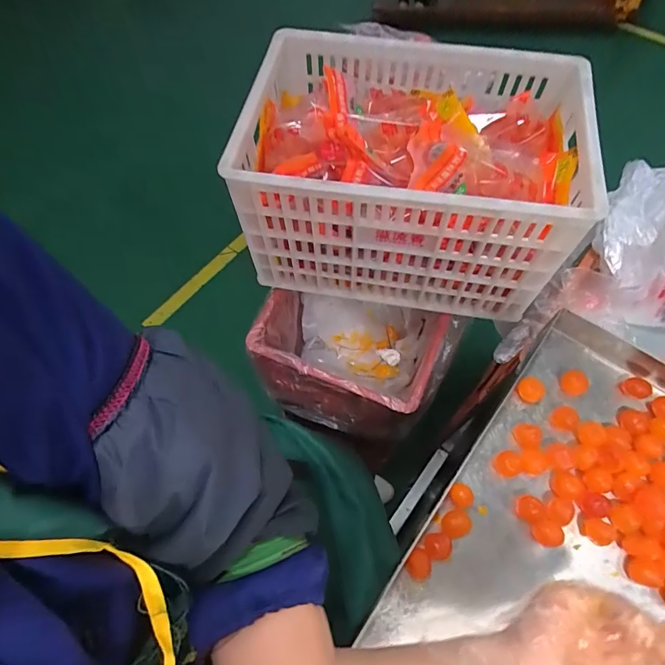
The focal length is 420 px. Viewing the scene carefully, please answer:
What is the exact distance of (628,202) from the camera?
2.429 ft

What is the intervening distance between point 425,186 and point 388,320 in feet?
1.308

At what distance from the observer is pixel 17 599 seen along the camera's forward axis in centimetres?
18.1

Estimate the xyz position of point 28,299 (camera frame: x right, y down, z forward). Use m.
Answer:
(-0.131, -0.014, 0.182)

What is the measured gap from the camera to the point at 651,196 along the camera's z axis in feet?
2.497

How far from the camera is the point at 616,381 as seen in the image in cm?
53.9

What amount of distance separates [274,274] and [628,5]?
7.296ft

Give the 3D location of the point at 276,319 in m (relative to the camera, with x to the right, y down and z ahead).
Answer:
(-0.102, -0.023, 0.762)

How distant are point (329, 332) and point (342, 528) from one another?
36.2cm

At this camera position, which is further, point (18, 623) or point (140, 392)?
point (140, 392)

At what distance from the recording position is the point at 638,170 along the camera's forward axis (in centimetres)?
73.9

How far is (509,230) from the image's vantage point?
530mm

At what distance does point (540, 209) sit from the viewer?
48.3 cm

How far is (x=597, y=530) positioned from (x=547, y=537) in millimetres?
53

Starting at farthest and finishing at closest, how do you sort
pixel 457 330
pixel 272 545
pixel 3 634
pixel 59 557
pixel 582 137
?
pixel 457 330
pixel 582 137
pixel 272 545
pixel 59 557
pixel 3 634

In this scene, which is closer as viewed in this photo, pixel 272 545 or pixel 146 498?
pixel 146 498

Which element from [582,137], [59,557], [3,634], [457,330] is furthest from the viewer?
[457,330]

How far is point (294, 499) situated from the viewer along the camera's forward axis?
30.2cm

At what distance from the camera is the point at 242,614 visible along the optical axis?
0.861ft

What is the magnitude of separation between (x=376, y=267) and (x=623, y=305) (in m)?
0.468

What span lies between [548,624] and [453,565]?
0.188m

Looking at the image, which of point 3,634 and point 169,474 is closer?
point 3,634

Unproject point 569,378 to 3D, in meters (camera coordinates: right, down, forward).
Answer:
(0.300, 0.059, 0.535)
